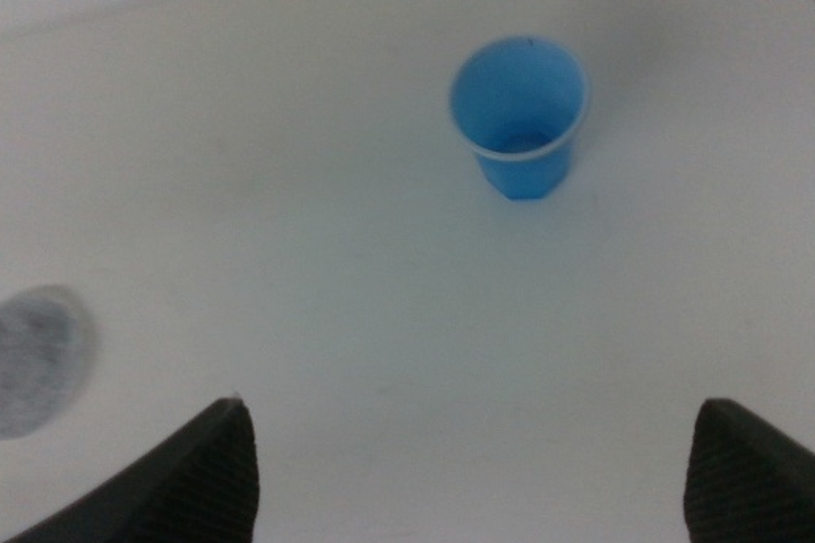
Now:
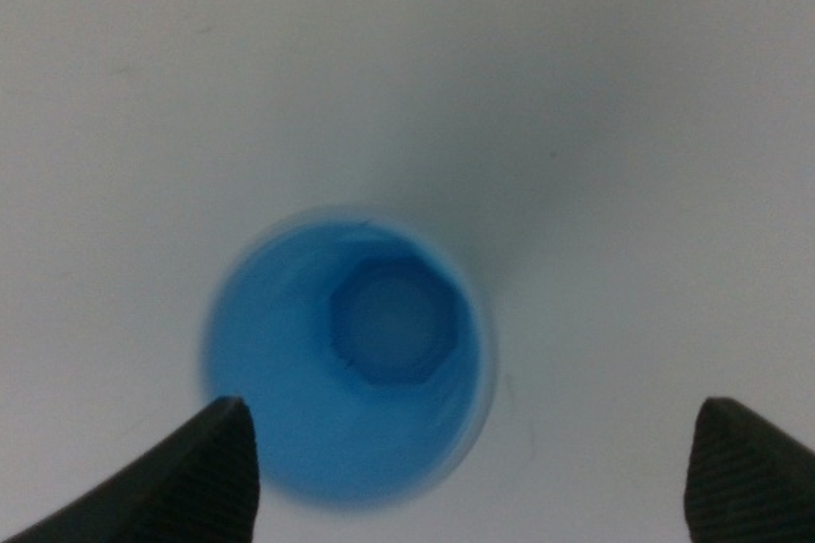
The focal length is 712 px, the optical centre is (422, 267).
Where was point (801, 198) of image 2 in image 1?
[758, 102]
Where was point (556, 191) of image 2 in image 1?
[620, 100]
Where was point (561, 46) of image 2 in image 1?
[623, 35]
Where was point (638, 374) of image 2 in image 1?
[667, 191]
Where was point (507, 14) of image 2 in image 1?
[595, 22]
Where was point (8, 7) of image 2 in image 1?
[333, 22]
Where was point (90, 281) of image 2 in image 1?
[354, 146]
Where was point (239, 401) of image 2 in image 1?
on the gripper
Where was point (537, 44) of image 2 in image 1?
[611, 34]
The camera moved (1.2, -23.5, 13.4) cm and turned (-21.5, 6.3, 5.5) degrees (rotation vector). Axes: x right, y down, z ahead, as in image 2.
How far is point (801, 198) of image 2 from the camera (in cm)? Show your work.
Match in image 1: (758, 102)
Lens distortion: small
Corrected for the turn = (758, 102) rotated by (21.5, -6.3, -5.5) degrees = (685, -241)
Disparity in y = -241 - 198 = -439 px
Pixels from centre = -241 - 267 = -508 px
Depth = (focal length × move down - pixels from centre × move ahead) / disparity = (712 × (-23.5) - (-508) × 13.4) / (-439) = (-16732 - (-6807.2)) / (-439) = -9924.8 / (-439) = 22.6 cm
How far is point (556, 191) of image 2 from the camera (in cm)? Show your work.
Match in image 1: (620, 100)
Lens distortion: small
Corrected for the turn = (620, 100) rotated by (21.5, -6.3, -5.5) degrees = (532, -236)
Disparity in y = -236 - 191 = -427 px
Pixels from centre = -236 - 267 = -503 px
Depth = (focal length × move down - pixels from centre × move ahead) / disparity = (712 × (-23.5) - (-503) × 13.4) / (-427) = (-16732 - (-6740.2)) / (-427) = -9991.8 / (-427) = 23.4 cm
